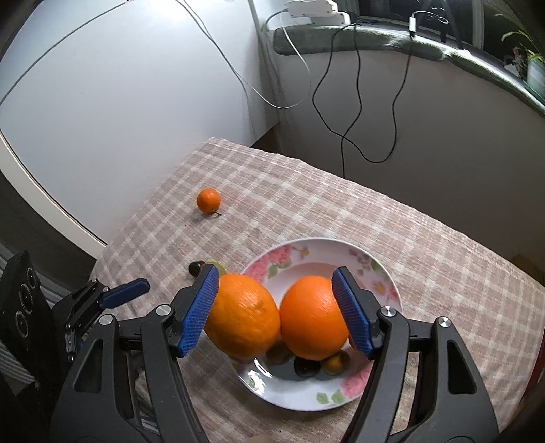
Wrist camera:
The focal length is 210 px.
Give me the depth of the floral plate @ column 358, row 258. In centimetres, please. Round it. Don't use digits. -> Twenty centimetres.
which one closer to camera, the point at column 308, row 327 or the white wall panel @ column 119, row 85? -> The point at column 308, row 327.
Hey, which is nearer the camera, the point at column 378, row 51 or the point at column 305, row 312? -> The point at column 305, row 312.
Check which of the point at column 183, row 164 and the point at column 123, row 318 is farther from the camera. -> The point at column 183, row 164.
